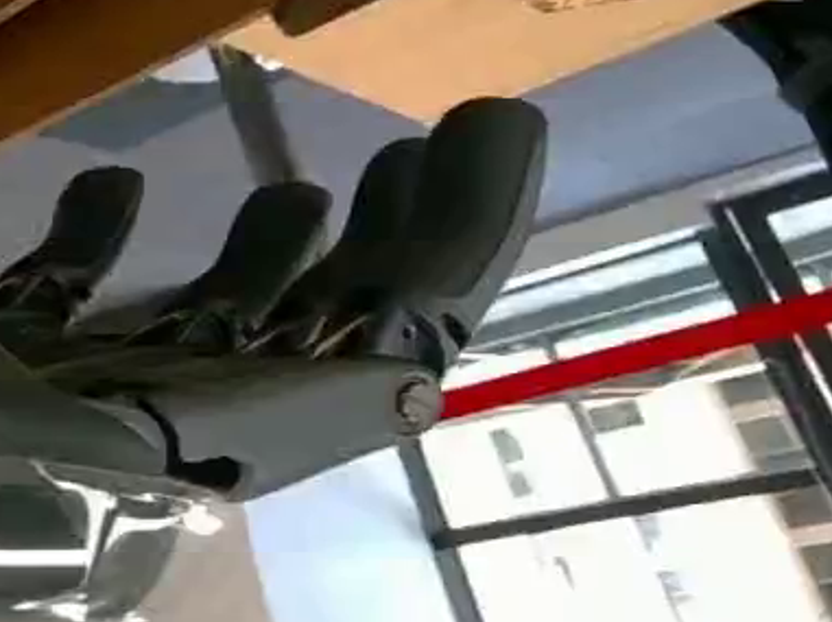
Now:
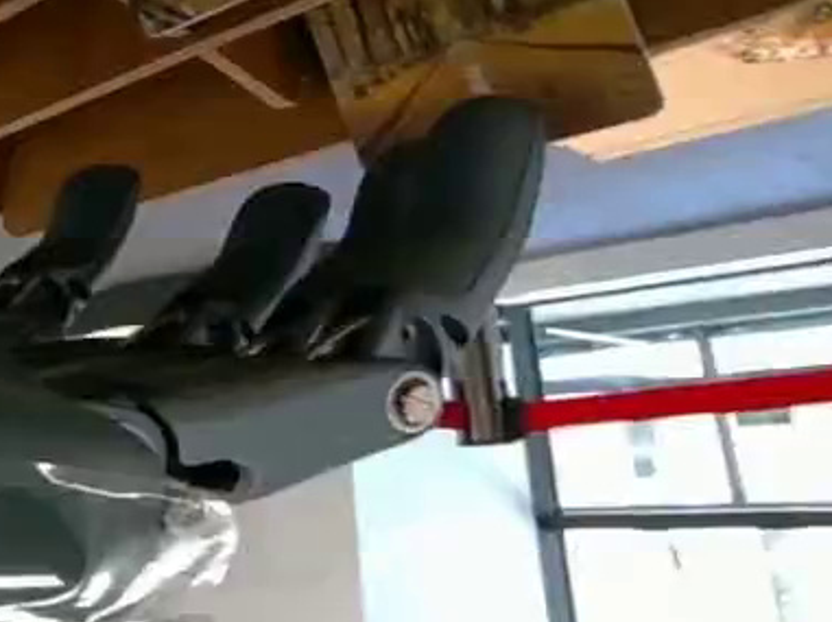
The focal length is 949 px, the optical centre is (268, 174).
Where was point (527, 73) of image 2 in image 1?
out of view
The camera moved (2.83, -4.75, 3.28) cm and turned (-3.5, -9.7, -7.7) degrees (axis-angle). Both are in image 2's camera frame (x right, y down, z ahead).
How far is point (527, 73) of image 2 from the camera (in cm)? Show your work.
Match in image 1: out of view, so can't triangulate
Depth ≈ 18.3 cm
